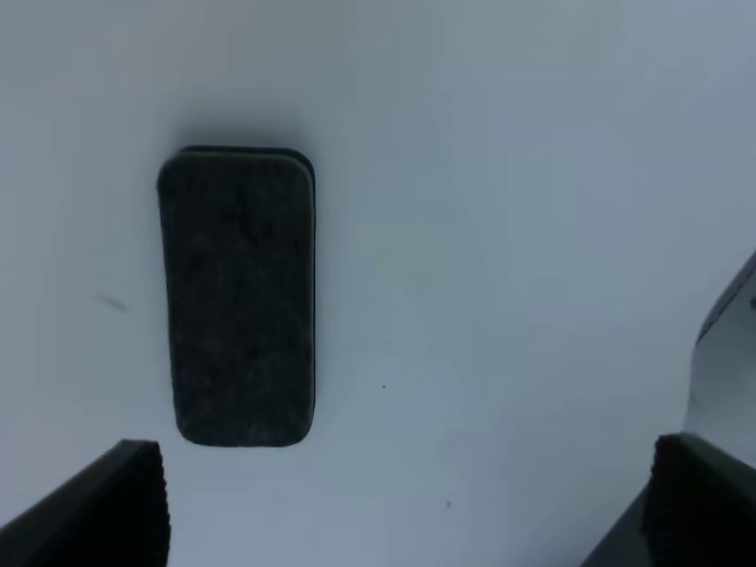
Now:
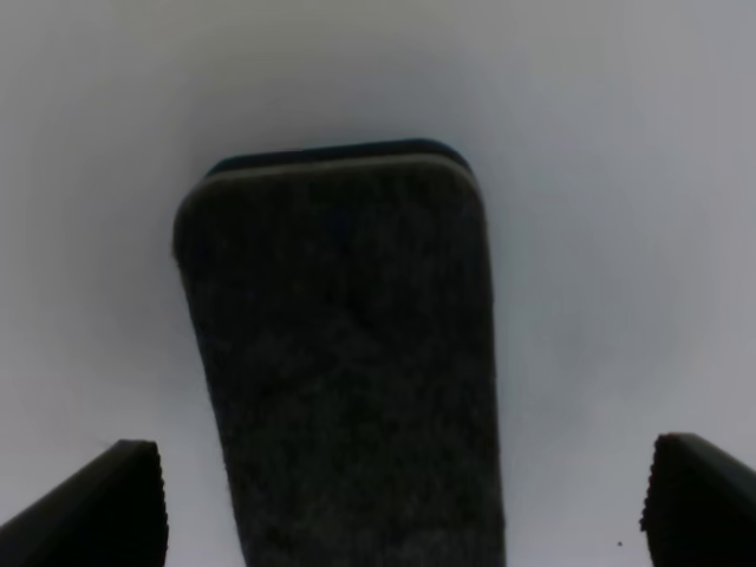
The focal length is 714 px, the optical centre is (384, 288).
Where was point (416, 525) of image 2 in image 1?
[265, 349]
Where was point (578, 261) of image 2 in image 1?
[362, 222]
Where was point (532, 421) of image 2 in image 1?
[336, 307]
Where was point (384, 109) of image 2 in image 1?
[269, 132]
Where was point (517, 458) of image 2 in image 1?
[327, 328]
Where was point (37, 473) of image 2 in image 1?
[58, 305]
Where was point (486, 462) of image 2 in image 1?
[303, 317]
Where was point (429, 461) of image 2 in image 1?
[274, 313]
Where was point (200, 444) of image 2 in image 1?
[153, 299]
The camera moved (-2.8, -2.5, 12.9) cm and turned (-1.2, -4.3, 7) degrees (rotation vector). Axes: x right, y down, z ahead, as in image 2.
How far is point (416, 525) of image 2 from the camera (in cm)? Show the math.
Match in image 1: (265, 349)
Lens distortion: small
Corrected for the turn = (265, 349) rotated by (1.2, 4.3, -7) degrees = (327, 344)
Parallax in y = 344 - 525 = -181 px
Pixels from centre = 344 - 288 = 56 px
Depth = (focal length × move down - pixels from centre × move ahead) / parallax = (714 × (-2.5) - 56 × 12.9) / (-181) = (-1785 - 722.4) / (-181) = -2507.4 / (-181) = 13.9 cm
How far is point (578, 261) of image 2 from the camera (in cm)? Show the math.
Match in image 1: (362, 222)
Lens distortion: small
Corrected for the turn = (362, 222) rotated by (1.2, 4.3, -7) degrees = (407, 207)
Parallax in x = 407 - 578 = -171 px
Pixels from centre = 407 - 384 = 23 px
Depth = (focal length × move right - pixels from centre × move ahead) / parallax = (714 × (-2.8) - 23 × 12.9) / (-171) = (-1999.2 - 296.7) / (-171) = -2295.9 / (-171) = 13.4 cm
